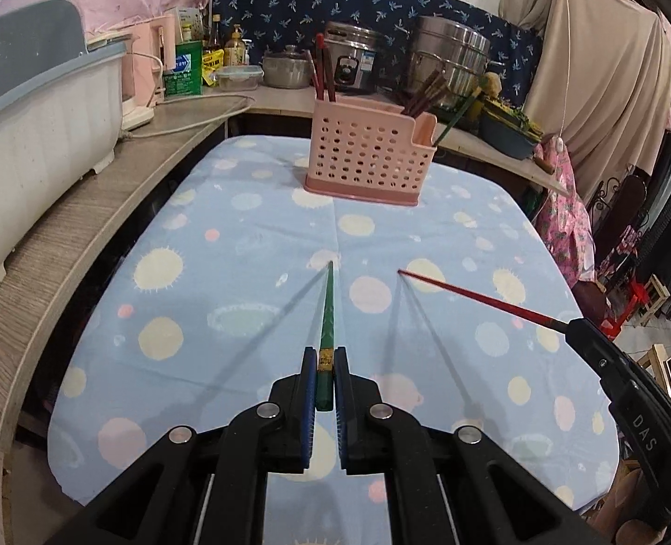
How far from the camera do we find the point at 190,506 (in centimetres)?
4.2

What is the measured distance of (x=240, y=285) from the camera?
0.28 meters

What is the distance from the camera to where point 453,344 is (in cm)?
27.6

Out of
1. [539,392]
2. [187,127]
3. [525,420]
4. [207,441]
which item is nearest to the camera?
[207,441]

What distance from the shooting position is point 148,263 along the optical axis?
0.918 feet

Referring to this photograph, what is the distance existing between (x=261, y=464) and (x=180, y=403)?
0.19 metres

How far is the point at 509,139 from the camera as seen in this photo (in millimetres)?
716

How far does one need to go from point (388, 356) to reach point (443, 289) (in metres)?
0.12

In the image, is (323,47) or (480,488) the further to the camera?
(323,47)

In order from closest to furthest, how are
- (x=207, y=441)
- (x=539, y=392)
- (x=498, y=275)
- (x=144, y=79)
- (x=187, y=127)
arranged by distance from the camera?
1. (x=207, y=441)
2. (x=539, y=392)
3. (x=498, y=275)
4. (x=187, y=127)
5. (x=144, y=79)

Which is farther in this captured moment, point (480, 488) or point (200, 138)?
point (200, 138)

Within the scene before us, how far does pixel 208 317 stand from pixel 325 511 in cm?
20.0

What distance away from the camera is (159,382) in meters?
0.20

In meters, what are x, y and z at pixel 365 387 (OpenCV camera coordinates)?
(0.010, 0.038, 0.091)

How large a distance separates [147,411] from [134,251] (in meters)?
0.20

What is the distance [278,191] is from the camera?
0.41 meters

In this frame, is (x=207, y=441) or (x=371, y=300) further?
(x=371, y=300)

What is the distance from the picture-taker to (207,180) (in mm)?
408

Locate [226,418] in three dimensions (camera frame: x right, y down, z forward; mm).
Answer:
(-85, 115, 193)

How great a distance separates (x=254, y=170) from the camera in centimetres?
44.5

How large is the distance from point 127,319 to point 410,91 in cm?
98.8

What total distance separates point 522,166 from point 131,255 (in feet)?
3.32

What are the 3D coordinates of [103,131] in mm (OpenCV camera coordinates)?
(-304, -191, 251)
